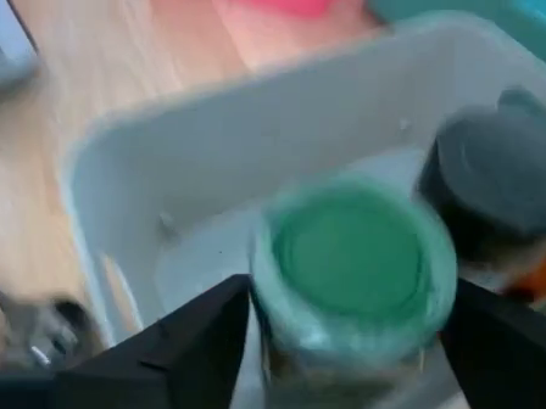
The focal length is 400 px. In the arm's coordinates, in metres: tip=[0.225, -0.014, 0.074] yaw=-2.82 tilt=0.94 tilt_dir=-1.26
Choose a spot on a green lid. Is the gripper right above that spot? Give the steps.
Green lid: at (349, 274)
Spot straight below the gripper: (340, 286)
Gap right in the image: about -0.001 m
Gap up in the image: about -0.008 m, ignoring height (the point only appears above the landing spot because of the viewpoint)
Image right, in the arm's axes = (cos(yaw), sin(yaw)) = (cos(-2.82), sin(-2.82)) = (-0.949, -0.316)
Image up, in the arm's axes = (-sin(yaw), cos(yaw)) = (0.316, -0.949)
Move = gap right * image right + gap up * image up = -0.001 * (-0.949, -0.316) + (-0.008) * (0.316, -0.949) = (-0.002, 0.008) m
Target = tip + move = (0.225, -0.014) + (-0.002, 0.008) = (0.223, -0.006) m
Length of the move = sqrt((-0.002)^2 + 0.008^2) = 0.008 m
Lined up (within 0.02 m)? 0.008 < 0.02, so yes
